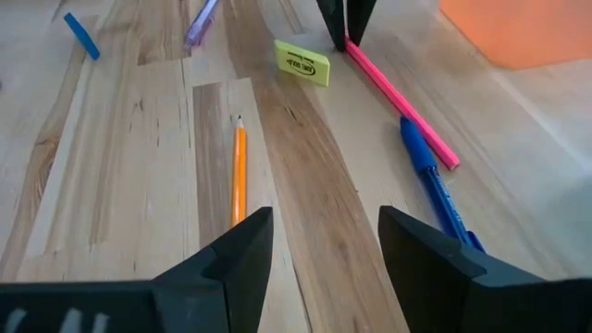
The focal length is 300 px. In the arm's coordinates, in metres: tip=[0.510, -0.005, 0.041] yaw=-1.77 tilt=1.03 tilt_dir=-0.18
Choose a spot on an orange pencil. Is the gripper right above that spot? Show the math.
Orange pencil: at (239, 171)
Where the gripper would land: (326, 264)
Offset right in the picture ≈ -0.049 m
Offset up in the picture ≈ 0.053 m
Picture right, in the arm's axes = (cos(yaw), sin(yaw)) = (cos(-1.77), sin(-1.77)) = (-0.198, -0.980)
Picture up, in the arm's axes = (-sin(yaw), cos(yaw)) = (0.980, -0.198)
Move = offset right * picture right + offset up * picture up = -0.049 * (-0.198, -0.980) + 0.053 * (0.980, -0.198) = (0.062, 0.038) m
New position = tip + move = (0.510, -0.005) + (0.062, 0.038) = (0.572, 0.033) m
Distance to move = sqrt(0.062^2 + 0.038^2) = 0.073 m
Lined up (within 0.02 m)? 0.073 >= 0.02, so no
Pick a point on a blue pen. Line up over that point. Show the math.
Blue pen: at (435, 186)
Where the gripper would land: (326, 264)
Offset right in the picture ≈ 0.061 m
Offset up in the picture ≈ 0.041 m
Picture right, in the arm's axes = (cos(yaw), sin(yaw)) = (cos(-1.77), sin(-1.77)) = (-0.198, -0.980)
Picture up, in the arm's axes = (-sin(yaw), cos(yaw)) = (0.980, -0.198)
Move = offset right * picture right + offset up * picture up = 0.061 * (-0.198, -0.980) + 0.041 * (0.980, -0.198) = (0.028, -0.068) m
New position = tip + move = (0.510, -0.005) + (0.028, -0.068) = (0.538, -0.073) m
Distance to move = sqrt(0.028^2 + (-0.068)^2) = 0.074 m
Lined up before the move (within 0.02 m)? 0.074 >= 0.02, so no
